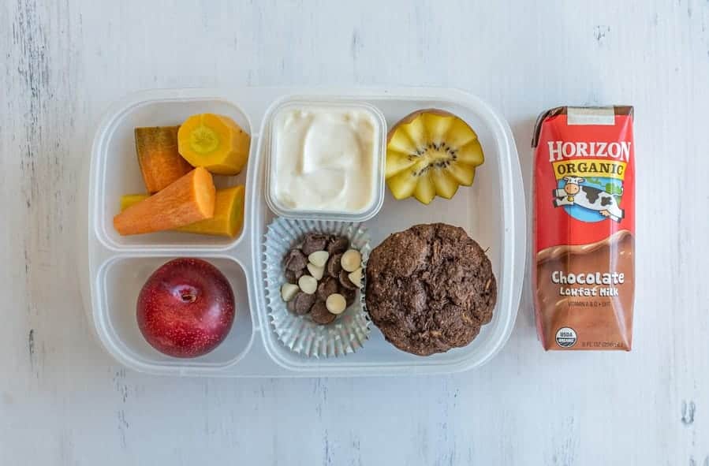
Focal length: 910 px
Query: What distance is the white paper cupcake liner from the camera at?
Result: ~0.491 m
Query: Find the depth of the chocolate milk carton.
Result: ~0.473 m
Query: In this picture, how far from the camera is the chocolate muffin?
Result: ~0.451 m
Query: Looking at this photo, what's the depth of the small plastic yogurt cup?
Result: ~0.461 m
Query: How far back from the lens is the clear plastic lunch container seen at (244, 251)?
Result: ~0.475 m
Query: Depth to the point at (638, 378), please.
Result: ~0.501 m
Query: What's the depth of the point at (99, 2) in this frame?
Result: ~0.514 m
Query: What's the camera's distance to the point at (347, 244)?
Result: ~0.489 m
